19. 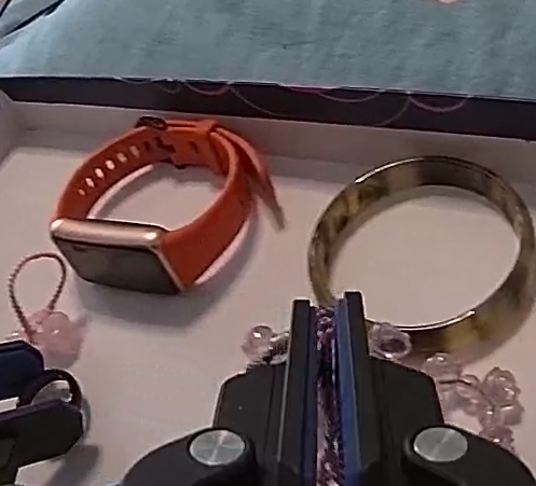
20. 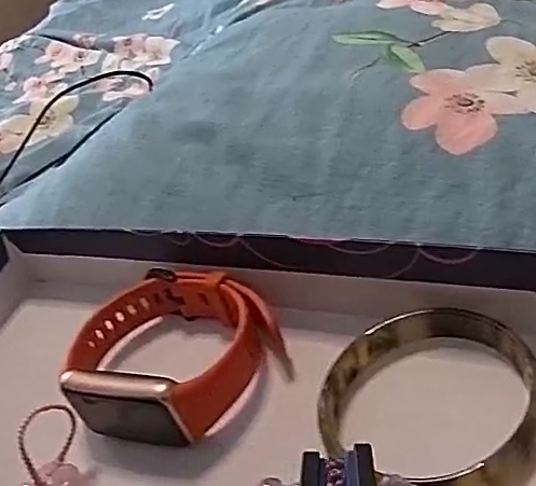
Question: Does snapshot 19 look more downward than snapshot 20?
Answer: yes

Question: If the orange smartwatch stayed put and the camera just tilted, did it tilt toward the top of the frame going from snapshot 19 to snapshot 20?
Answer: yes

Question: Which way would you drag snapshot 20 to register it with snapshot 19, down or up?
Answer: up

